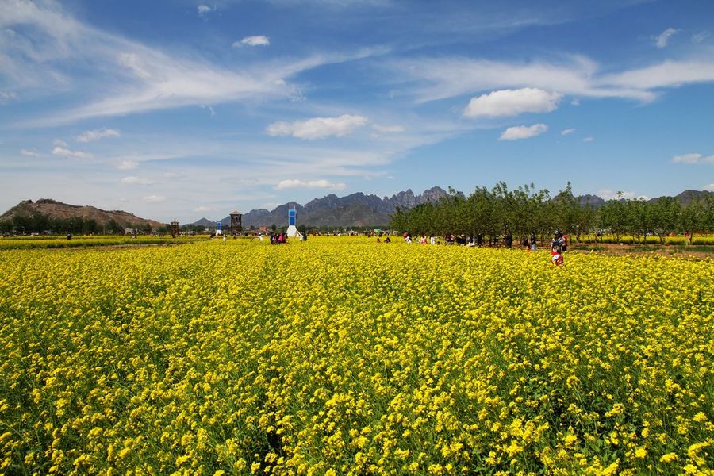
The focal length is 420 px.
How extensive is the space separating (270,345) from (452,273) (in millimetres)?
8754

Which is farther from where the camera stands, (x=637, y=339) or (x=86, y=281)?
(x=86, y=281)

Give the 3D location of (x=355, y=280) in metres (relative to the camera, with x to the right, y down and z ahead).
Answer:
(-0.08, 1.63, 16.00)

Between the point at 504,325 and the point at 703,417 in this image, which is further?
the point at 504,325

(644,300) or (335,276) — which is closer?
(644,300)

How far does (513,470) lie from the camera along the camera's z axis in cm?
466

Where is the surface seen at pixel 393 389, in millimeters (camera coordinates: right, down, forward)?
(504, 2109, 5820)

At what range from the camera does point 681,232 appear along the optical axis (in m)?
69.8

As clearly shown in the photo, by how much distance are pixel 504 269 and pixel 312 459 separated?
12.8m

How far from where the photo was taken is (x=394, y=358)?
6.87 m

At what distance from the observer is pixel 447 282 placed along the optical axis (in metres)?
12.9

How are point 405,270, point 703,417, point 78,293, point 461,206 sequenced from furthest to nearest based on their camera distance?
point 461,206, point 405,270, point 78,293, point 703,417

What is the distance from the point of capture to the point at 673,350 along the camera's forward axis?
19.1 ft

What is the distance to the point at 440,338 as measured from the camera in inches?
309

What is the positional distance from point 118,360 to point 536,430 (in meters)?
8.21

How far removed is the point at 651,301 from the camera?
9320mm

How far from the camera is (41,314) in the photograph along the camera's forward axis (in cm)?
1113

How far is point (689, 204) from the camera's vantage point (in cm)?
6519

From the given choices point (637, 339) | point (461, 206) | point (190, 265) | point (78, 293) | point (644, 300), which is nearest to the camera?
point (637, 339)

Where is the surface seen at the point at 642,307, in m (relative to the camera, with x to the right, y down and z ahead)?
(6.16, 1.50, 8.98)

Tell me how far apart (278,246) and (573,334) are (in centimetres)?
3557

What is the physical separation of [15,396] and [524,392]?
28.3 feet

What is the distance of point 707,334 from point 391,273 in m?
10.3
